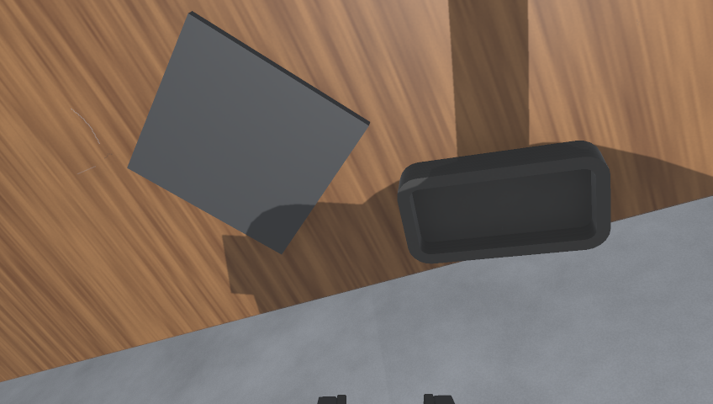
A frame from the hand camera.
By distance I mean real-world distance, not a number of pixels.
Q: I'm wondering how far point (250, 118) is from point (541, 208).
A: 11.1 centimetres
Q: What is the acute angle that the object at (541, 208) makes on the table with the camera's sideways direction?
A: 13 degrees
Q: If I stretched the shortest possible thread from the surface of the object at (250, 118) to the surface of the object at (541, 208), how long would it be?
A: 2.1 centimetres
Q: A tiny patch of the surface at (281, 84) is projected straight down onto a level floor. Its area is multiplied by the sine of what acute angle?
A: 90 degrees
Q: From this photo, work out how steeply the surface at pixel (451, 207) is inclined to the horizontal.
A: 0 degrees
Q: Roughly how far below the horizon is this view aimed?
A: 57 degrees
